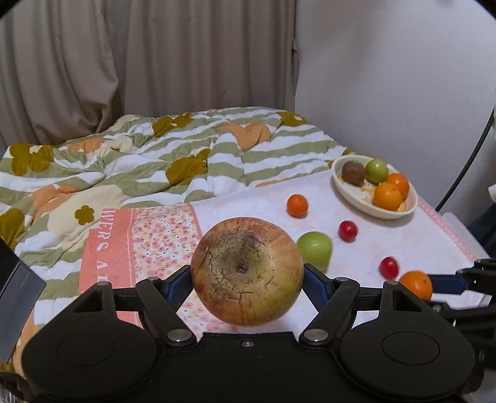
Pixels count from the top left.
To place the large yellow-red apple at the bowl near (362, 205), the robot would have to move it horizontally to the right in the image.
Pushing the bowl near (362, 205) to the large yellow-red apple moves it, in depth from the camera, closer
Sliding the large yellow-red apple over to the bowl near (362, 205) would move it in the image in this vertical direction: up.
